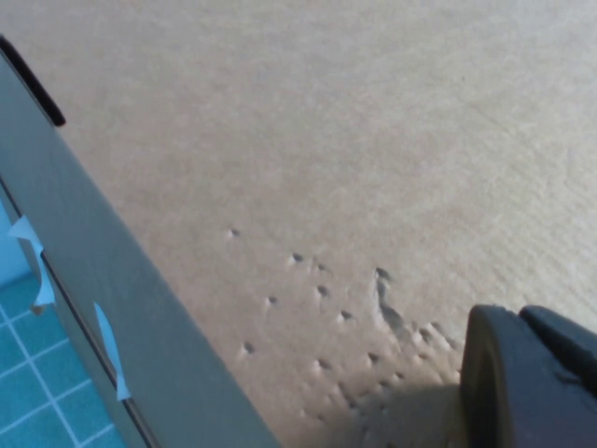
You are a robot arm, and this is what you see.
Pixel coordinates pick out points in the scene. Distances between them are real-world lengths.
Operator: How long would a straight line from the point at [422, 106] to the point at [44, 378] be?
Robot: 36.7 centimetres
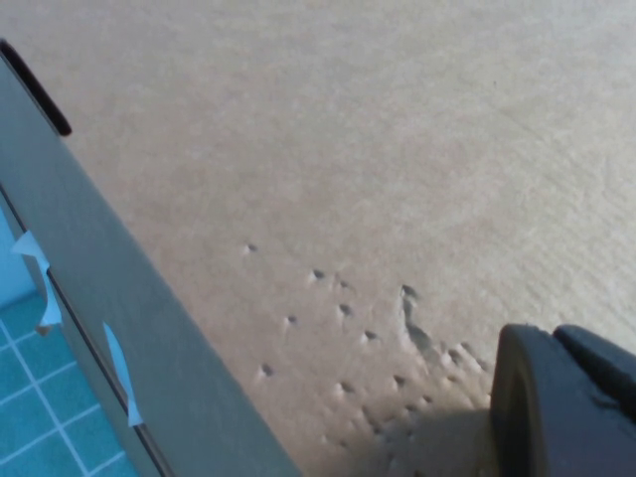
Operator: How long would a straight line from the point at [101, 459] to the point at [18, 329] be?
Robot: 13.5 centimetres
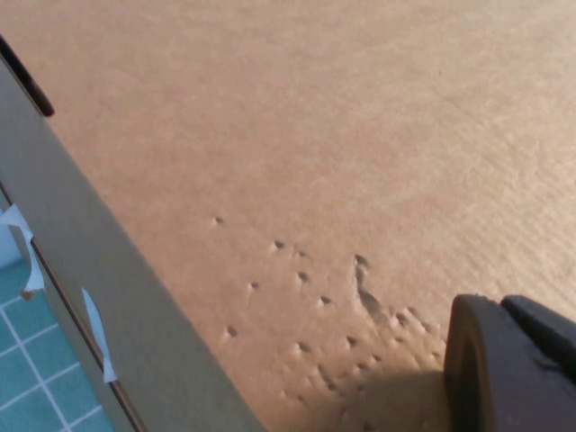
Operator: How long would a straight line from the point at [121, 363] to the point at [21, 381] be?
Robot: 22.9 centimetres
